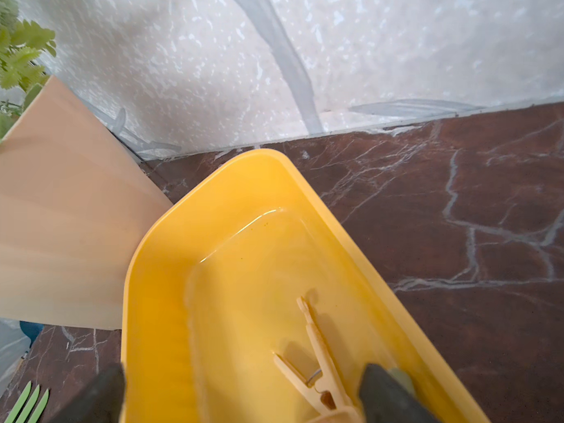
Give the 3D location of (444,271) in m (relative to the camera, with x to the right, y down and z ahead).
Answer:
(0.095, 0.034, 0.182)

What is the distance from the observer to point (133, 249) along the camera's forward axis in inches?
9.11

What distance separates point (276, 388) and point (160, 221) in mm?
153

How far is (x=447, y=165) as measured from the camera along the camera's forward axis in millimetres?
217

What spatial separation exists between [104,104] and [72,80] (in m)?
0.051

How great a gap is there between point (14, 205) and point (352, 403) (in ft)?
0.763

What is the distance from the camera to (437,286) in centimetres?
17.9

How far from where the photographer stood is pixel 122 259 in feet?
0.732

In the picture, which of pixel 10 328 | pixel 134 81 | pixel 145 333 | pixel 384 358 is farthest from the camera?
pixel 10 328

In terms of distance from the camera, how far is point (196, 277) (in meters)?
0.259

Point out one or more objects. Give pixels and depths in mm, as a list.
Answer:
- flower pot (27, 233): 161 mm

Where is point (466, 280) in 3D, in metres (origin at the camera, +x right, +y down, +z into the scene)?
(0.103, 0.037, 0.175)

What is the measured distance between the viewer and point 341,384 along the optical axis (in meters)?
0.161

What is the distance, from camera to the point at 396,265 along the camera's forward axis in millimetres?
195

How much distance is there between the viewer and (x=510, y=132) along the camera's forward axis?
0.210 meters

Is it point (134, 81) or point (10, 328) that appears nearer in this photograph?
point (134, 81)

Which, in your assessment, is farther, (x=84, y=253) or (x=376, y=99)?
(x=376, y=99)

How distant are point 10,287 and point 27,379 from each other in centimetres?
26.2
